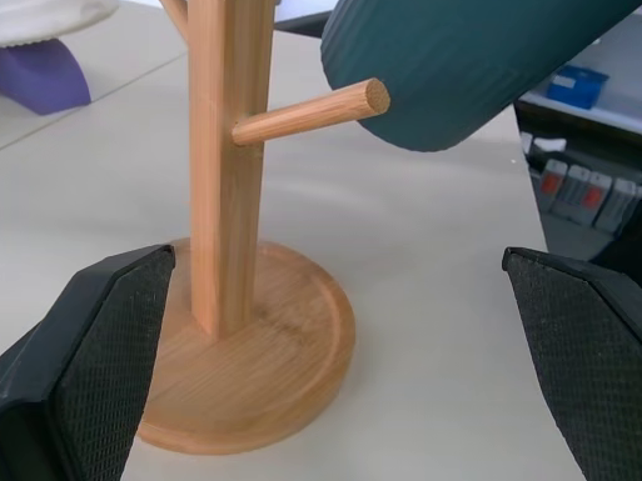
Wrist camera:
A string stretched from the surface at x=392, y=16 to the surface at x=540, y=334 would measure eleven centimetres.
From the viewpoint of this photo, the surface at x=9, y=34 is thirty-five centimetres away.
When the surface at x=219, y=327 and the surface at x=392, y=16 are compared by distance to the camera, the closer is the surface at x=392, y=16.
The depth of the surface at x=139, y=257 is nine centimetres.
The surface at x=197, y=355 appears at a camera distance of twenty-one centimetres.
